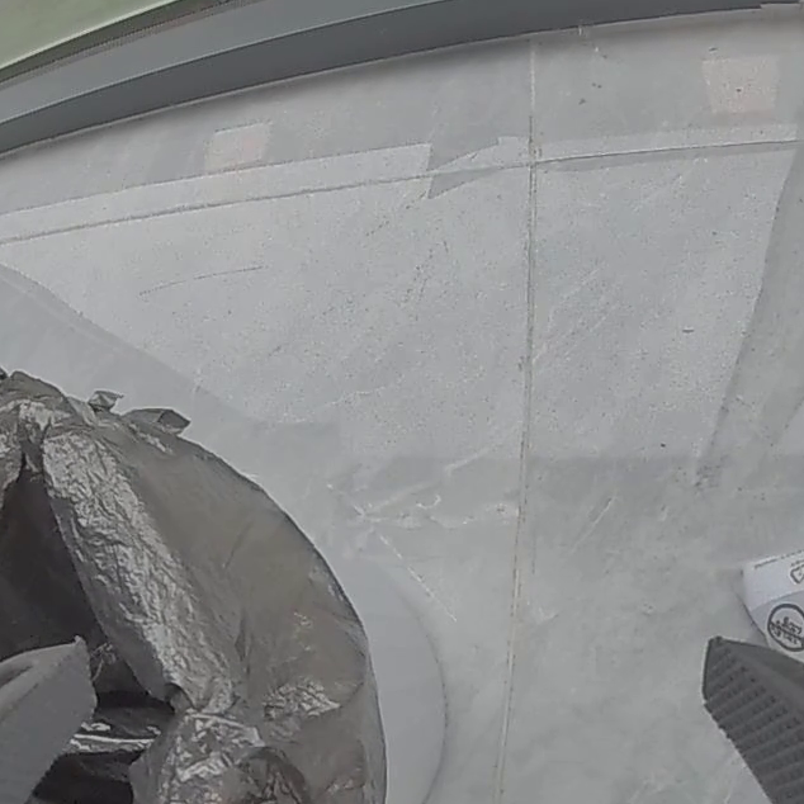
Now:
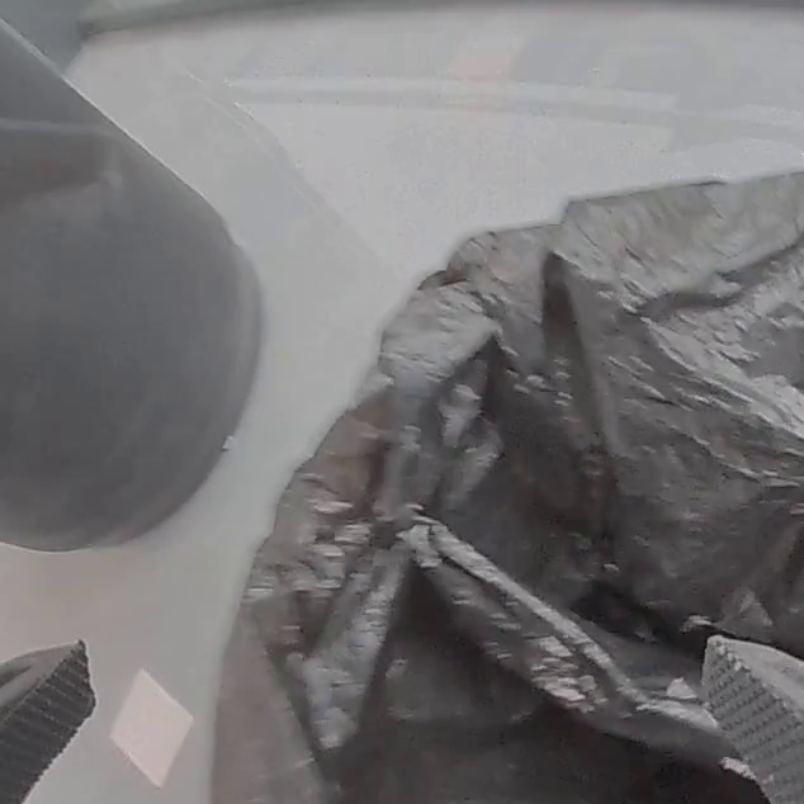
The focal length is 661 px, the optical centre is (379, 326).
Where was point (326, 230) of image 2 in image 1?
[17, 366]
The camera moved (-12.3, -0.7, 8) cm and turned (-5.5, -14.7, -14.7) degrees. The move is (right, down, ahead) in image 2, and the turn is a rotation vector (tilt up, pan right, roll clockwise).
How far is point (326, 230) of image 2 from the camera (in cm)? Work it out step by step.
Same point in image 1: (17, 366)
Lens distortion: too large to triangulate
Depth by eye ≈ 52.2 cm
